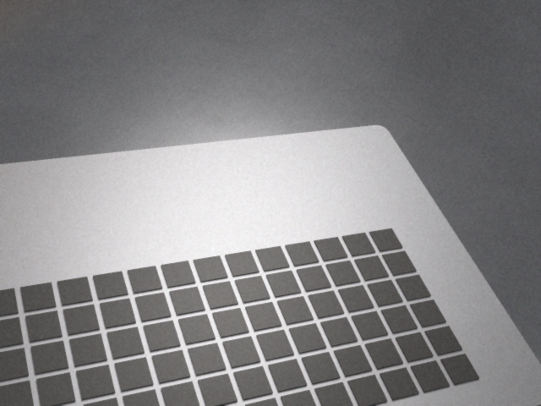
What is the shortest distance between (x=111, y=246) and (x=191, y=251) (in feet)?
0.150

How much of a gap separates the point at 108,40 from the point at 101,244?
0.716ft

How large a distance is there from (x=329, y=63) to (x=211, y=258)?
0.245 meters

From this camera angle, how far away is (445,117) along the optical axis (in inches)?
23.83

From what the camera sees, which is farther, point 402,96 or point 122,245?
point 402,96

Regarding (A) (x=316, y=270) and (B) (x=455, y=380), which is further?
(A) (x=316, y=270)

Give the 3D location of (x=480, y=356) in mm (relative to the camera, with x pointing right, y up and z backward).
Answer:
(117, -85, -434)

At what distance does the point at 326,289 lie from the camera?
44.8cm

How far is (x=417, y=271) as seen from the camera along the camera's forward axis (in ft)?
1.542

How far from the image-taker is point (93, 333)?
401 mm

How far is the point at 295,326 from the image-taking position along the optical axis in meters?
0.426

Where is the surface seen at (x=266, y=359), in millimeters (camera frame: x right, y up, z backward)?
(-2, -82, -407)

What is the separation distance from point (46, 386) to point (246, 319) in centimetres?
11.0

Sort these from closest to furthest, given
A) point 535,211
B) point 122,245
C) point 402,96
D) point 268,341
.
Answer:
point 268,341 < point 122,245 < point 535,211 < point 402,96

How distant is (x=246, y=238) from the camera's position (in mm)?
465

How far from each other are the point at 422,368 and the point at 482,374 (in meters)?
0.035

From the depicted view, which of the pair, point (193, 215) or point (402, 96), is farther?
point (402, 96)

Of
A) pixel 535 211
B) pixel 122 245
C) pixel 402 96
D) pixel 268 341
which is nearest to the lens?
pixel 268 341

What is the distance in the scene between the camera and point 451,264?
480mm

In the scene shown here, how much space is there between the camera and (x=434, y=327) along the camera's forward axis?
1.452ft

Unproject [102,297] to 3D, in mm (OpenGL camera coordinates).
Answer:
(-90, -50, -416)

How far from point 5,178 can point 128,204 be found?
0.075 metres

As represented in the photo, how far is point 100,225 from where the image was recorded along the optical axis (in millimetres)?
452
